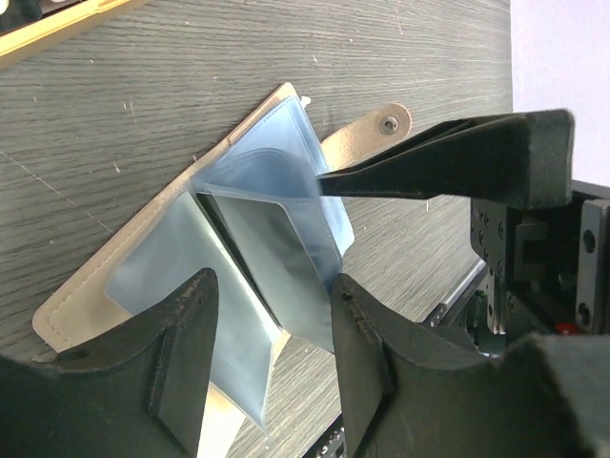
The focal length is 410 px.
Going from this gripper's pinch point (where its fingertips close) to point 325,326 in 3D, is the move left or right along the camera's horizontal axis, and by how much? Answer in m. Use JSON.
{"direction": "right", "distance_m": 0.020}

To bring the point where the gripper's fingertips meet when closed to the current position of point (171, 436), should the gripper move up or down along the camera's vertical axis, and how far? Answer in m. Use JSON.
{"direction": "down", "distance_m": 0.024}

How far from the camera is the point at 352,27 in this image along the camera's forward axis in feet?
0.852

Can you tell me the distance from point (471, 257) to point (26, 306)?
1.470 ft

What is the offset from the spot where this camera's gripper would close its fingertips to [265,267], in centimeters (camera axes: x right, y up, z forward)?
(-0.4, 0.4, 1.4)

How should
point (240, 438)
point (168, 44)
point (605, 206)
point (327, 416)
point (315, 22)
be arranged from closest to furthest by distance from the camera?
point (605, 206)
point (168, 44)
point (240, 438)
point (315, 22)
point (327, 416)

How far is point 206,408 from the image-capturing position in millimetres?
172

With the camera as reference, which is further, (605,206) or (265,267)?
(265,267)

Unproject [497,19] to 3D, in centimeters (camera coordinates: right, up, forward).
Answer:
(24.4, 26.6, 53.8)

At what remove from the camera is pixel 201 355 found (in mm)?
113

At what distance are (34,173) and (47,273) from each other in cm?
3.1

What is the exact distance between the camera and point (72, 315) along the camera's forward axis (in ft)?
0.420

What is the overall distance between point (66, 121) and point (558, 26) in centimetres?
66.0

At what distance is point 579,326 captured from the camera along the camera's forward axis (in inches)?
4.67

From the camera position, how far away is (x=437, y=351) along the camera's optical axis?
76 millimetres

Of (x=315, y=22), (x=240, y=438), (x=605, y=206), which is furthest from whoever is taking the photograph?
(x=315, y=22)

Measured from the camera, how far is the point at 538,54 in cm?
59.7

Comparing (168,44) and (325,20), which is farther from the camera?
(325,20)

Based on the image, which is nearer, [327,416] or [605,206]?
[605,206]

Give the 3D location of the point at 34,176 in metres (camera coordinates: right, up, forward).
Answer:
(-0.081, 0.016, 0.118)

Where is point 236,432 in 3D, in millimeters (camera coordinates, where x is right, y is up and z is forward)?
(-32, -94, 188)

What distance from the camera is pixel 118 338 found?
3.24 inches

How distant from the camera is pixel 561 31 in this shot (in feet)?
1.887

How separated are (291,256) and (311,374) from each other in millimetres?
117

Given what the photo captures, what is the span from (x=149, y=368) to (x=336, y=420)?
8.61 inches

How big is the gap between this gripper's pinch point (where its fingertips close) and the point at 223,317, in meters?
0.036

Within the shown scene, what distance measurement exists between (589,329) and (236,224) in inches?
4.51
